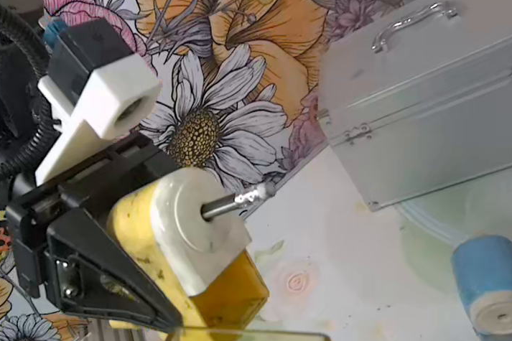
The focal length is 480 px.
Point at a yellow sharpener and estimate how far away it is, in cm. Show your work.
Pixel: (193, 253)
Edge pixels: (157, 284), (245, 229)
Size in the image = √((245 − 157)² + (284 − 229)²) = 104 px
Physical size ≈ 5.3 cm
Distance from the camera = focal length × physical size ÷ size in the image = 480 × 5.3 ÷ 104 = 24.5 cm
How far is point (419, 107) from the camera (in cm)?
52.5
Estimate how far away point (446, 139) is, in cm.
54.6
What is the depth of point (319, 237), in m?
0.66
